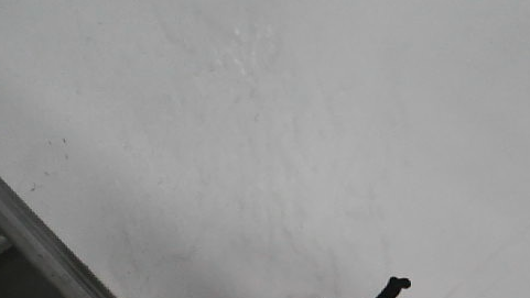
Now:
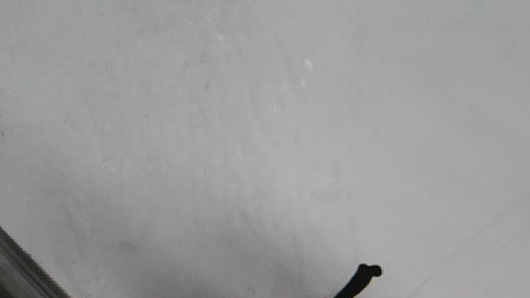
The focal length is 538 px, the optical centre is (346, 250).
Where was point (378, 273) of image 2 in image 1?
[407, 285]
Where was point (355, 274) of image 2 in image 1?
[386, 286]
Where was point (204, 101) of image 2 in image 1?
[252, 131]
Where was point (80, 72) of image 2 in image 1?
[141, 104]
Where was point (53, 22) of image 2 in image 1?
[117, 59]
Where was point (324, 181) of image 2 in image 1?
[359, 203]
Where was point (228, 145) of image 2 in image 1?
[273, 170]
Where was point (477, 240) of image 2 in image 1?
[496, 257]
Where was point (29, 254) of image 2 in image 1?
[86, 265]
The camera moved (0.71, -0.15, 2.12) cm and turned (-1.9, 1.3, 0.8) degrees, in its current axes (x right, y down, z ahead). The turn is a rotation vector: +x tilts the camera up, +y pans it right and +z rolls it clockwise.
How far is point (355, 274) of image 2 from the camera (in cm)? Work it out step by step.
Same point in image 1: (386, 286)
Lens distortion: small
Without the rotation = (386, 286) rotated by (1.9, -1.3, -0.8) degrees = (374, 268)
Disparity in x = 374 - 355 = 19 px
Pixels from centre = 374 - 346 = 28 px
Depth = (focal length * move right - pixels from centre * move ahead) / disparity = (538 * 0.71 - 28 * 2.12) / 19 = (381.98 - 59.36) / 19 = 322.62 / 19 = 17.0 cm
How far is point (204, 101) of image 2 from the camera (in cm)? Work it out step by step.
Same point in image 1: (252, 131)
Lens distortion: small
Without the rotation = (252, 131) rotated by (1.9, -1.3, -0.8) degrees = (237, 113)
Disparity in x = 237 - 204 = 33 px
Pixels from centre = 237 - 346 = -109 px
Depth = (focal length * move right - pixels from centre * move ahead) / disparity = (538 * 0.71 - (-109) * 2.12) / 33 = (381.98 - (-231.08)) / 33 = 613.06 / 33 = 18.6 cm
